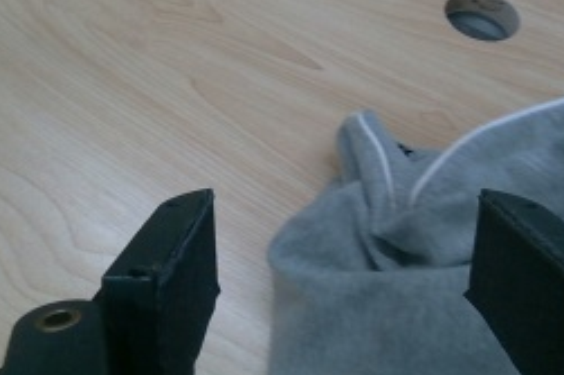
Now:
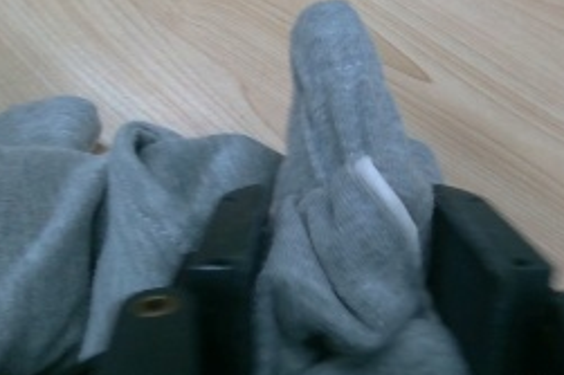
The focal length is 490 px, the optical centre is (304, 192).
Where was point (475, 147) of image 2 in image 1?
[354, 106]
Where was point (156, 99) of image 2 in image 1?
[131, 94]
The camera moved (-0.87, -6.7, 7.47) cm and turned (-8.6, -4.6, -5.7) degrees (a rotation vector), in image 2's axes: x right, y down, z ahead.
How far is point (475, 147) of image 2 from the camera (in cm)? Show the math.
Same point in image 1: (354, 106)
Lens distortion: small
Without the rotation = (354, 106) rotated by (8.6, 4.6, 5.7) degrees = (409, 34)
Disparity in y = 34 - 147 = -113 px
Pixels from centre = 34 - 192 = -158 px
Depth = (focal length × move down - pixels from centre × move ahead) / disparity = (490 × (-6.7) - (-158) × 7.47) / (-113) = (-3283 - (-1180.26)) / (-113) = -2102.74 / (-113) = 18.6 cm
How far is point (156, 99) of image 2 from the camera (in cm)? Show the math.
Same point in image 1: (131, 94)
Lens distortion: small
Without the rotation = (131, 94) rotated by (8.6, 4.6, 5.7) degrees = (182, 3)
Disparity in y = 3 - 99 = -96 px
Pixels from centre = 3 - 192 = -189 px
Depth = (focal length × move down - pixels from centre × move ahead) / disparity = (490 × (-6.7) - (-189) × 7.47) / (-96) = (-3283 - (-1411.83)) / (-96) = -1871.17 / (-96) = 19.5 cm
